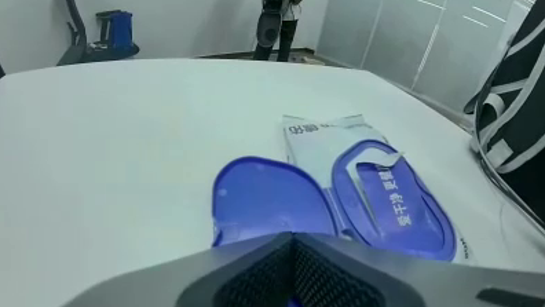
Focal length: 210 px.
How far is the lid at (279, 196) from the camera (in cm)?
14.6
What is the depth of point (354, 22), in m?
3.874
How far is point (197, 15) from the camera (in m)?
2.298
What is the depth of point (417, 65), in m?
3.394
